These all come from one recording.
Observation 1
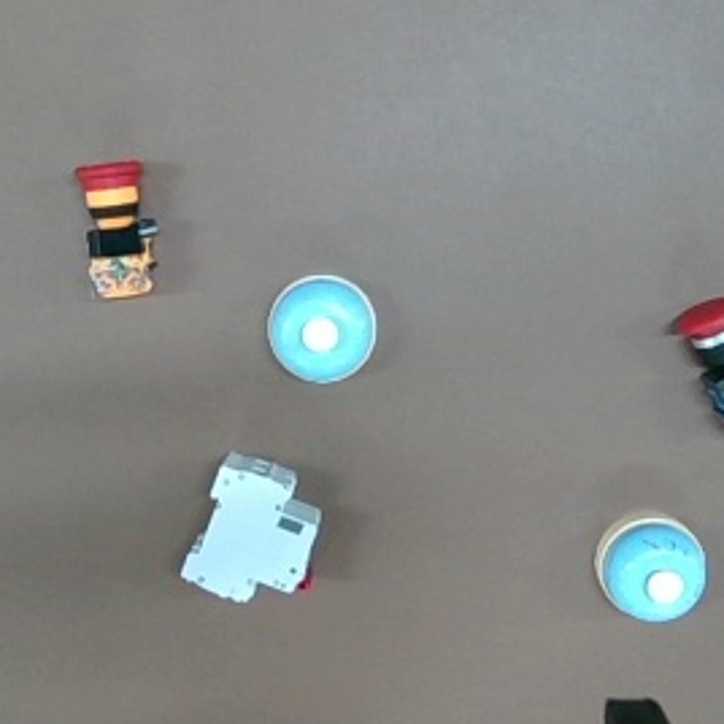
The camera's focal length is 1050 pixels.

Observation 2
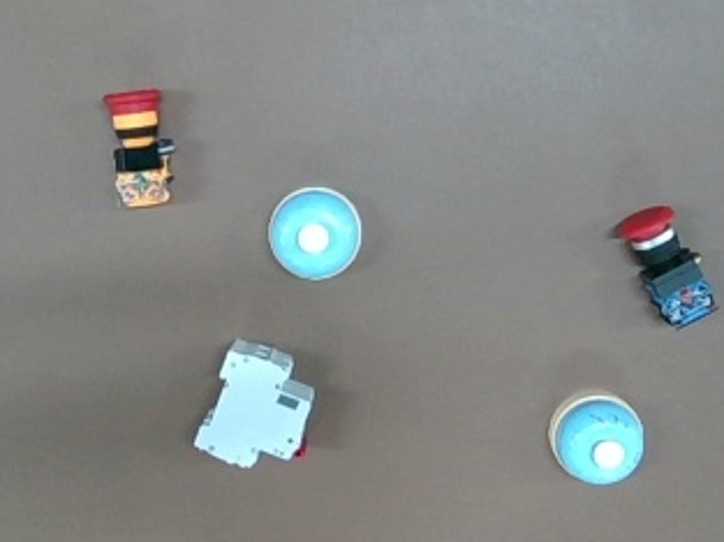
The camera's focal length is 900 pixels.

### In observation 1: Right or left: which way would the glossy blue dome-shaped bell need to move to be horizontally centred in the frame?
Left

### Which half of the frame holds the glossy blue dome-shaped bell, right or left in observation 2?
Right

